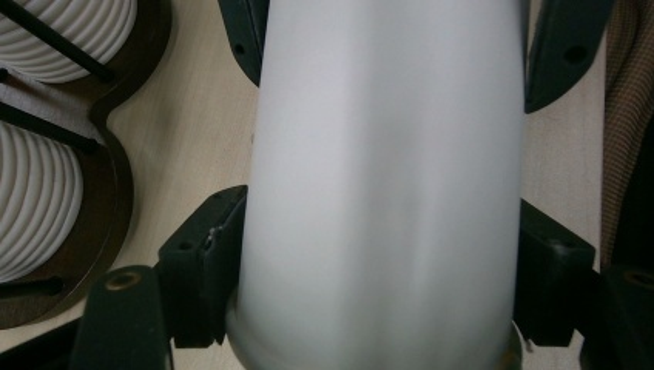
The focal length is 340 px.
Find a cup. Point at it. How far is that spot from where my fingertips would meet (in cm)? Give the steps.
Where the fingertips would meet: at (355, 207), depth ≈ 11.4 cm
Cup: at (381, 185), depth ≈ 5.1 cm
Ahead = object depth − fingertip depth = 5.1 − 11.4 = -6.3 cm
Right of the fingertips ≈ -0.1 cm
Down from the fingertips ≈ -0.7 cm
Total distance = √(ahead² + right² + down²) = √((-6.3)² + (-0.1)² + (-0.7)²) = 6.3 cm
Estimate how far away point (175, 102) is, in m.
0.17
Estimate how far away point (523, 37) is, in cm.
5.7
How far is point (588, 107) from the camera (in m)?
0.14
